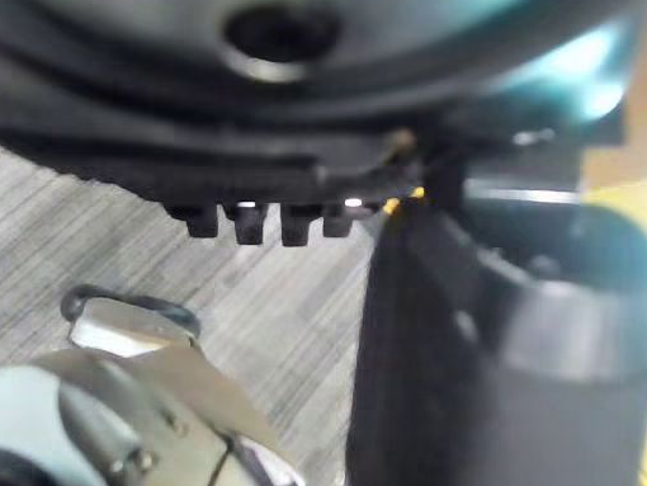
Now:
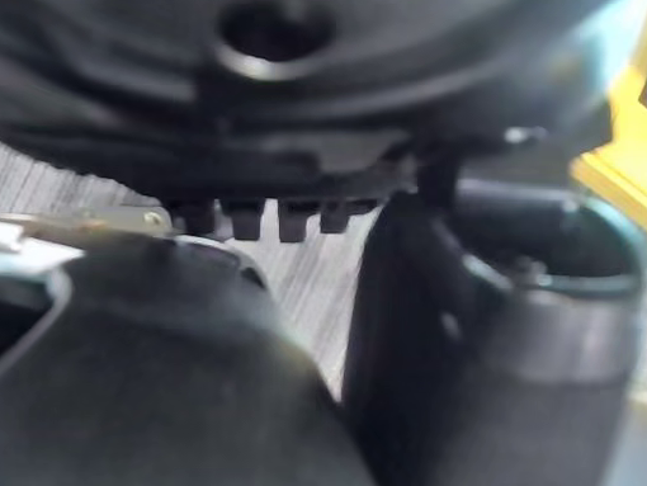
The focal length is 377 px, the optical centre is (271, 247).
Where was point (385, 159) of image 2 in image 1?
on the gripper
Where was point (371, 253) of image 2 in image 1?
on the gripper
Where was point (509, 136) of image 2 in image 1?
moved
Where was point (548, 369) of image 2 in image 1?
moved
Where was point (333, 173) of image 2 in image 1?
on the gripper
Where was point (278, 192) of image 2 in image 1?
on the gripper
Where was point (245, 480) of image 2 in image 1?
out of view
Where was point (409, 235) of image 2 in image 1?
on the gripper
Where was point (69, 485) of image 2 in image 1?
out of view
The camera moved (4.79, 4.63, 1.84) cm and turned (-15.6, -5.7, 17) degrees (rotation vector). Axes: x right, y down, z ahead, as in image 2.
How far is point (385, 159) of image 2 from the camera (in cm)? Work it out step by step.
In image 1: it moves with the camera, so can't triangulate
Depth by eye ≈ 6.0 cm
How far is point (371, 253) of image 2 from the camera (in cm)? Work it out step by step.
In image 1: it moves with the camera, so can't triangulate
Depth by eye ≈ 5.9 cm
